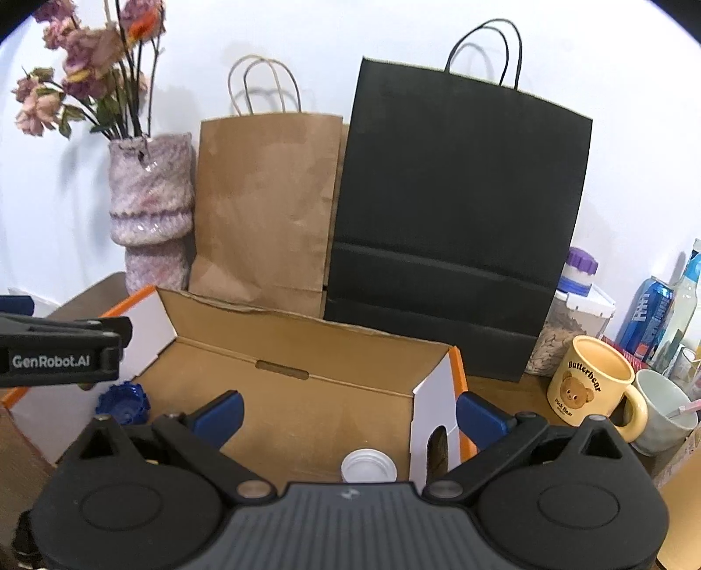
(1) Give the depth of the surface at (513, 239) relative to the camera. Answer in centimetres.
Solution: 30.2 cm
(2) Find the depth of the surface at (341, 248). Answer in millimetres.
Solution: 337 mm
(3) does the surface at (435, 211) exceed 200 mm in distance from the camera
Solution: yep
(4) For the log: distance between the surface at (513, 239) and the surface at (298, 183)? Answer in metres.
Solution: 0.250 m
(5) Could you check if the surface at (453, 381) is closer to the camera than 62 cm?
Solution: yep
